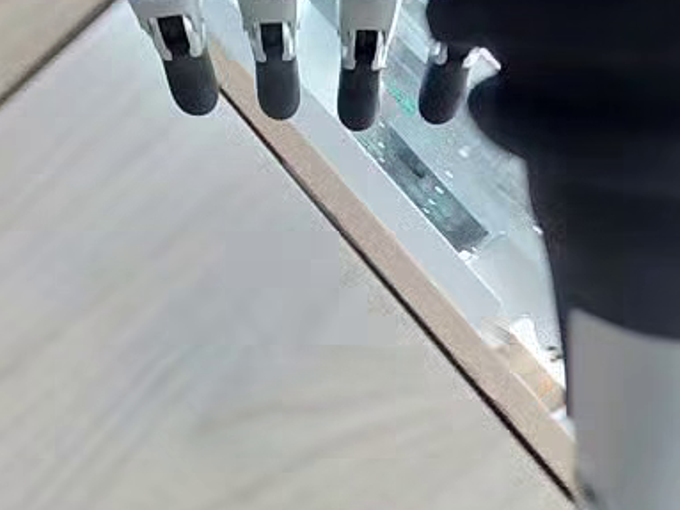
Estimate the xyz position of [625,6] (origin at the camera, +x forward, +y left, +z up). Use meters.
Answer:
(0.050, -0.025, 0.022)

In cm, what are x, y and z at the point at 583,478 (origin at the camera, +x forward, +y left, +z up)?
(8.1, -3.3, -3.1)

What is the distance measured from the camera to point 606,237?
0.206 feet

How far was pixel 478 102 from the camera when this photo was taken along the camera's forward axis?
71mm

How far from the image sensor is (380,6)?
6.32 inches

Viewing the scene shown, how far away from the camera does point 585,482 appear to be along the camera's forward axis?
3.20 inches

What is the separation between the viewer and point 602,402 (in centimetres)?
7.3

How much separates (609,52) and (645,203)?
16mm

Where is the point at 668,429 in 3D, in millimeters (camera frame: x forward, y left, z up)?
(68, -38, -20)

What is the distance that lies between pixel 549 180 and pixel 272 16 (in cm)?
12.0

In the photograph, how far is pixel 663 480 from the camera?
0.071 metres

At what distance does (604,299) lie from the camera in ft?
0.219

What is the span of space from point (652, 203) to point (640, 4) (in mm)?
19

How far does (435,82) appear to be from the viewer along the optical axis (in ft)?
0.562

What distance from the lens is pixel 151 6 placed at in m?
0.130
